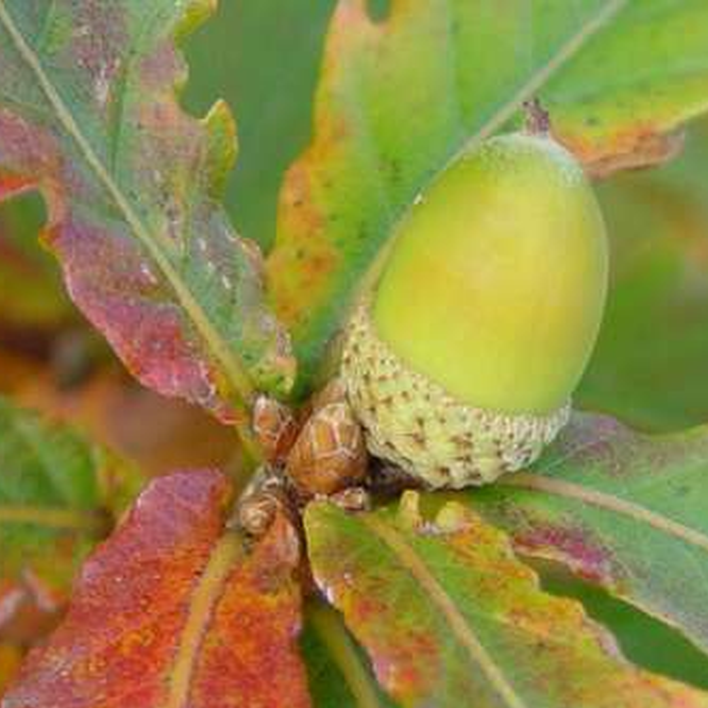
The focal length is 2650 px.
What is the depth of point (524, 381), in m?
0.174
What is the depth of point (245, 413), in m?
0.185
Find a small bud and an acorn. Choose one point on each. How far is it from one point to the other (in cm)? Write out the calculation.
Small bud: at (328, 451), depth ≈ 18.1 cm
Acorn: at (481, 315), depth ≈ 17.1 cm
Offset in the image plane ≈ 1.3 cm
Depth offset = 18.1 − 17.1 = 1.0 cm
Straight-line distance = √(offset in the image plane² + depth offset²) = √(1.3² + 1.0²) = 1.6 cm
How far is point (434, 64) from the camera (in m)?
0.199
